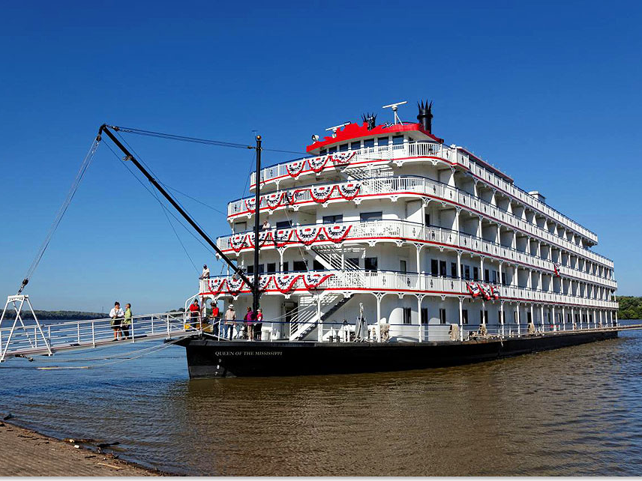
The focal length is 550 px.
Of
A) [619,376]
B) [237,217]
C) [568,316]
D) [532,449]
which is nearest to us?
[532,449]

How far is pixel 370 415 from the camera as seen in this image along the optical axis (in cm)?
1543

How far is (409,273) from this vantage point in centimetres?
2569

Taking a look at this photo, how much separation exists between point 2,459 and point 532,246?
136 feet

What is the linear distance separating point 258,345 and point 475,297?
13659mm

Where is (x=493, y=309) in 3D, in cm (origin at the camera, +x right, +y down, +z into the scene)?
(1071, 425, 3434)

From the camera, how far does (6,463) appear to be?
9.78m

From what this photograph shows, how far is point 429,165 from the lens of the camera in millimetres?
29531

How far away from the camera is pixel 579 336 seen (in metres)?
46.1

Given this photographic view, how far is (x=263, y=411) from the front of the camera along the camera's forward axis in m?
16.0

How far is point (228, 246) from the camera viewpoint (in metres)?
29.1

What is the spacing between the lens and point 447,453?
11.6 m

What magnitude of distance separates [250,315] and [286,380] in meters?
3.52

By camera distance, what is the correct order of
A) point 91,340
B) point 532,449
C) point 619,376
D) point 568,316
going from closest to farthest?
point 532,449
point 91,340
point 619,376
point 568,316

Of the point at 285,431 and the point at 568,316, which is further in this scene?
the point at 568,316

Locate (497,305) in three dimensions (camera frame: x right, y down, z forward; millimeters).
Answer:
(11032, 4053, 34625)

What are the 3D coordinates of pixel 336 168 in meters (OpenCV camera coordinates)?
(0.80, -3.78, 28.95)

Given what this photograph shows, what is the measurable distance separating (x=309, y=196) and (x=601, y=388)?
15512 millimetres

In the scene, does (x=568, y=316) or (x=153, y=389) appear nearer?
(x=153, y=389)

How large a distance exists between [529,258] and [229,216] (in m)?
22.2

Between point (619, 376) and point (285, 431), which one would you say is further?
point (619, 376)

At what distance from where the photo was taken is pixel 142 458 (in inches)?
448

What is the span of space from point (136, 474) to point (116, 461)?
113 cm
